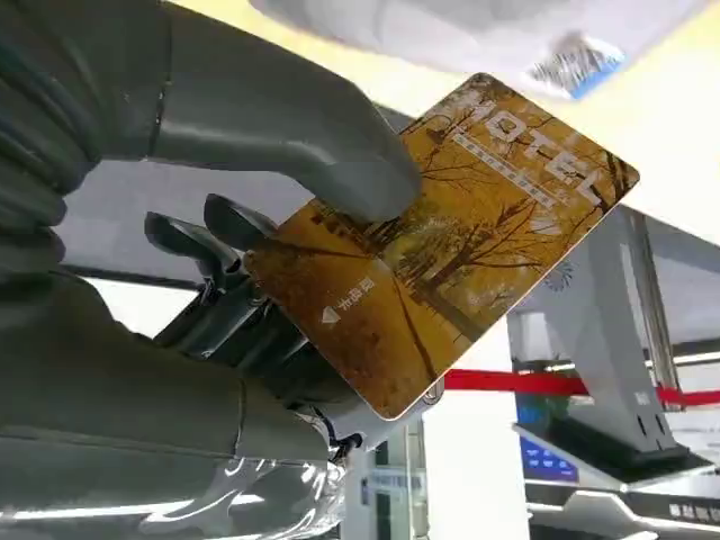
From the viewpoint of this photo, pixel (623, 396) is 3.8 ft away.
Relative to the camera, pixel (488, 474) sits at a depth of 11.1 ft.
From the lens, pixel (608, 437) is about 3.8 ft away.
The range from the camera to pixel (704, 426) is 21.0 ft.
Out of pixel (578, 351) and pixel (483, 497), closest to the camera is pixel (578, 351).
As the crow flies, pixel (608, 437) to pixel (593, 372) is 0.5 ft.
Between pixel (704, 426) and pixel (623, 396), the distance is 22.9 ft.
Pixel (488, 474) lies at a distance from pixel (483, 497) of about 0.5 ft.
